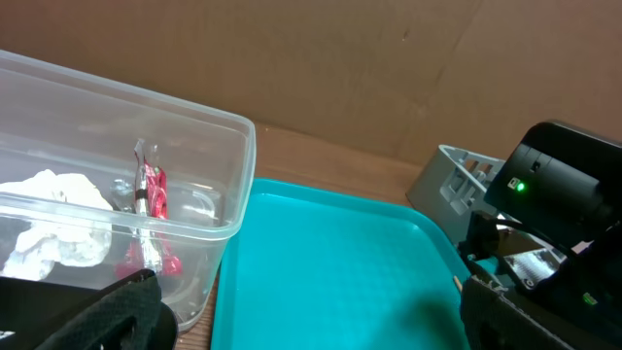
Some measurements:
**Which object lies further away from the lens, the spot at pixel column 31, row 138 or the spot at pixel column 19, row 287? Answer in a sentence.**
Measured from the camera, the farther of the spot at pixel column 31, row 138 and the spot at pixel column 19, row 287 is the spot at pixel column 31, row 138.

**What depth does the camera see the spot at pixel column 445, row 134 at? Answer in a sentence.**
The camera's distance to the spot at pixel column 445, row 134 comes out to 0.659 metres.

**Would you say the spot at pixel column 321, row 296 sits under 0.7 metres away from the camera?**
Yes.

